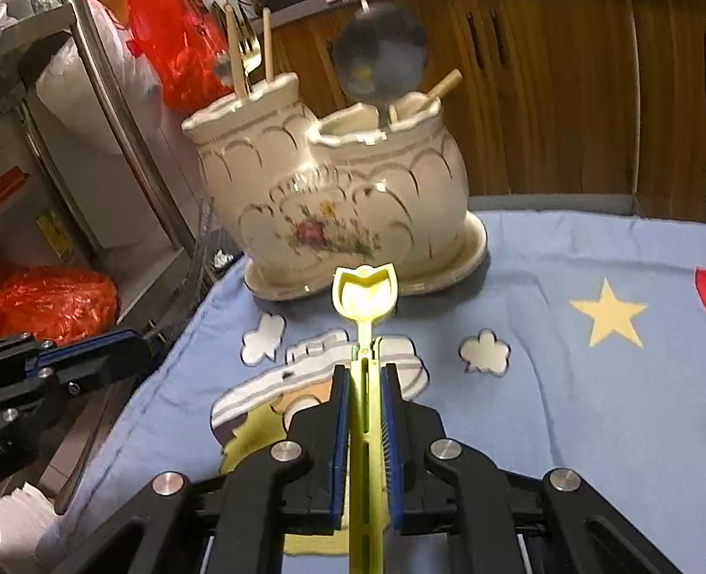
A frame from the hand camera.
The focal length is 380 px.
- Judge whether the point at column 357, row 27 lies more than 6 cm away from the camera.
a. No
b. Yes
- b.
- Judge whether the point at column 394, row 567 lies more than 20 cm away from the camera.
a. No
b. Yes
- a.
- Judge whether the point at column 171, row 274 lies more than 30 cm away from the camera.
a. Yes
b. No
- a.
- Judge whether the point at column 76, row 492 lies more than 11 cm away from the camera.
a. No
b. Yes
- b.
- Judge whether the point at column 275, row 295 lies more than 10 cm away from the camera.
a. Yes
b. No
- a.
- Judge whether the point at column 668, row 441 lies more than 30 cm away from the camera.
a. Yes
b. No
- b.
